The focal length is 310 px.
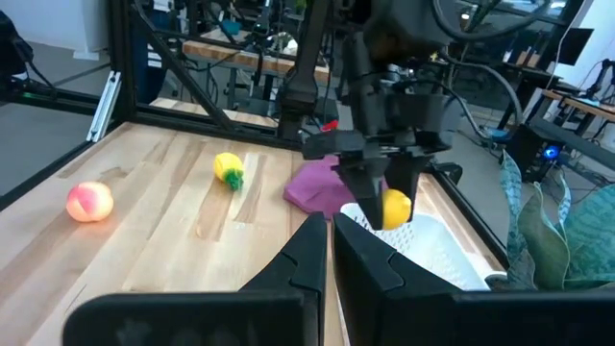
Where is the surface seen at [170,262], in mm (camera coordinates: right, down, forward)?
(-177, 122, 406)

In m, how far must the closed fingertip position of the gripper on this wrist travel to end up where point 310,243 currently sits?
0.03

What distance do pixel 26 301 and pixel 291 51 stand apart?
160.7 centimetres

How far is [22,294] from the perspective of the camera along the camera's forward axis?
0.33 m

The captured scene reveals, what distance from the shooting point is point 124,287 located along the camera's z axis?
0.36 meters

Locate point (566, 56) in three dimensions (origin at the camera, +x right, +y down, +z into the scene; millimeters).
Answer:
(2911, -1269, 3420)

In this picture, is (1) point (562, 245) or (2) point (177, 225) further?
(2) point (177, 225)

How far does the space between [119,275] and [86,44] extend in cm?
379.9

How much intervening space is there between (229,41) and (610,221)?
171.3cm

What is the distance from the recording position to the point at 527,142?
3.13 metres

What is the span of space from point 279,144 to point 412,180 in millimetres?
440

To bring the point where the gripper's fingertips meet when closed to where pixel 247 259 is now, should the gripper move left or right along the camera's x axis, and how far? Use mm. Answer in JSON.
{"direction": "left", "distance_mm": 93}

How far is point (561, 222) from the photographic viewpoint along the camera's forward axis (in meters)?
0.34

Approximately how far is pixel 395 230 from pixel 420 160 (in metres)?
0.16

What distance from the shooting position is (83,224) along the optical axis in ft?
1.39

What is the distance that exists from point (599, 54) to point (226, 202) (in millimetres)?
4807

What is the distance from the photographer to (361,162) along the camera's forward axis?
0.30 meters

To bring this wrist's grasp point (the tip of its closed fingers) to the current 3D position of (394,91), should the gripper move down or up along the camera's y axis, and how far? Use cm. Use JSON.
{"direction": "up", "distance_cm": 9.9}

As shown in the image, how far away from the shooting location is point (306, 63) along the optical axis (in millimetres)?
636

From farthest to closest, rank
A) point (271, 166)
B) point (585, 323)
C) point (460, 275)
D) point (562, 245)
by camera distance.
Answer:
point (271, 166) > point (460, 275) > point (562, 245) > point (585, 323)

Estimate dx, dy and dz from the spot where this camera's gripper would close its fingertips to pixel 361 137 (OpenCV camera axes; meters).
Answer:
(0.041, -0.048, 0.179)

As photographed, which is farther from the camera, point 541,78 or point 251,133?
point 541,78

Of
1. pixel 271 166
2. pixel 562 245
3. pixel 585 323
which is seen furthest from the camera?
pixel 271 166

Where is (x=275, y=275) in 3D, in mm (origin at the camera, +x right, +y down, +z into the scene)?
(-6, 21, 63)

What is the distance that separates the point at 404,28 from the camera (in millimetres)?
255

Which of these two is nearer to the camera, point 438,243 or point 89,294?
point 89,294

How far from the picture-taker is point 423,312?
0.04 meters
